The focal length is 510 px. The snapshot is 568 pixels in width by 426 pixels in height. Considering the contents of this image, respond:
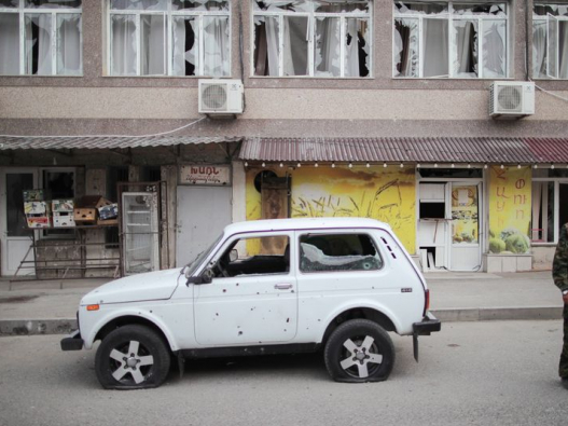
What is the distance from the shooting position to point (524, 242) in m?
11.5

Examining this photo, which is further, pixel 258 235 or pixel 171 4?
pixel 171 4

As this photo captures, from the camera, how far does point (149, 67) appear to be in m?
12.0

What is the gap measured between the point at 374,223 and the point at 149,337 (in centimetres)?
256

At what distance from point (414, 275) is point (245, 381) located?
6.74 feet

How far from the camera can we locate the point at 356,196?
37.5 ft

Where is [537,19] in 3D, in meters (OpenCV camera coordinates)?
(6.00, -4.57, 11.95)

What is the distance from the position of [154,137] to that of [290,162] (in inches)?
125

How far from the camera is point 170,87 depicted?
11513 mm

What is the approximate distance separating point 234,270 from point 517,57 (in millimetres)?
9372

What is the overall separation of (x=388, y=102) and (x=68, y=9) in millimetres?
7646

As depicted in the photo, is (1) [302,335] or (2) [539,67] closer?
(1) [302,335]

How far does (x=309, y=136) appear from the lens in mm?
11490

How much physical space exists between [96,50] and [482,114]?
29.1 ft

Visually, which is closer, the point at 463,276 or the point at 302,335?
the point at 302,335

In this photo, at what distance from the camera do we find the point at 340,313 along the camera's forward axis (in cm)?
512

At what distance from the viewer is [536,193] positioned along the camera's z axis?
11.9 m

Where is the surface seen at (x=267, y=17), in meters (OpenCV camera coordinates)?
(-0.37, -4.54, 11.89)

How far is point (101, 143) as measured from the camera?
33.6 ft

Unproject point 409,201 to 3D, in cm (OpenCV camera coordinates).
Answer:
(284, -27, 1153)

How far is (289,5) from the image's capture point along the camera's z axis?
1195 centimetres
